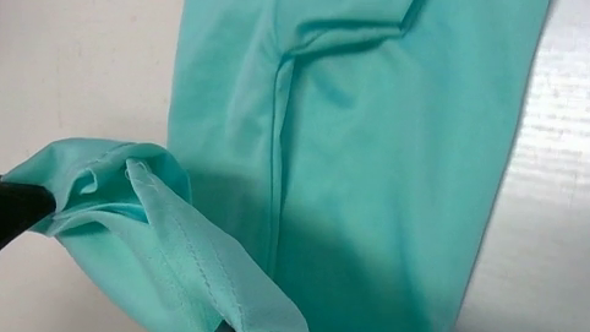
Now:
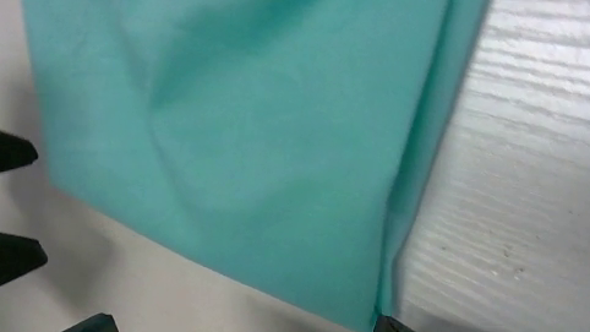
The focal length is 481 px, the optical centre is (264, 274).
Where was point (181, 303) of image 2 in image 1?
out of view
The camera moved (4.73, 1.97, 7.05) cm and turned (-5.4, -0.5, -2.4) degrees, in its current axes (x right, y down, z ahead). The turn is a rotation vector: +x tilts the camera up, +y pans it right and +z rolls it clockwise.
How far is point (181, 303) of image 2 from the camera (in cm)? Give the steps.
Same point in image 1: out of view, so can't triangulate
Depth ≈ 24.1 cm
